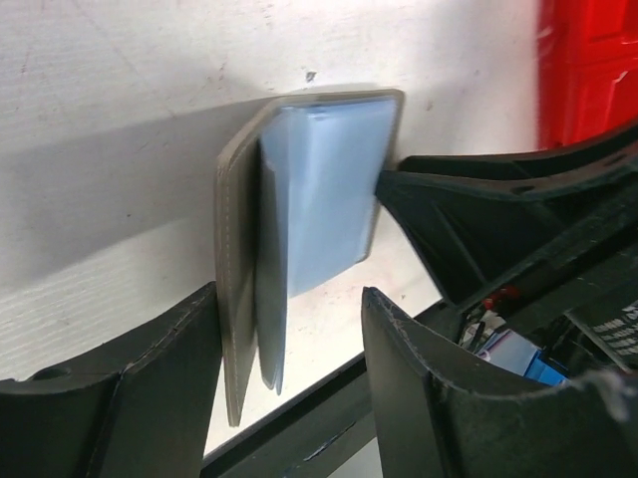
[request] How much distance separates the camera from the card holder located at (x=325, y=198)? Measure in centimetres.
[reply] I'd estimate 20.7 cm.
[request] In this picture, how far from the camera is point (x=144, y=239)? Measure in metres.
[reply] 0.167 m, roughly.
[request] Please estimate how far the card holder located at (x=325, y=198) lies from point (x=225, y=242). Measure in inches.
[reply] ~3.3 in
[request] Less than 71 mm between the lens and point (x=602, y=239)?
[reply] nope
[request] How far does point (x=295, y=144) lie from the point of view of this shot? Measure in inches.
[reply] About 7.1 in.
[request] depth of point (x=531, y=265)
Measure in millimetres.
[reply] Somewhere near 178 mm.
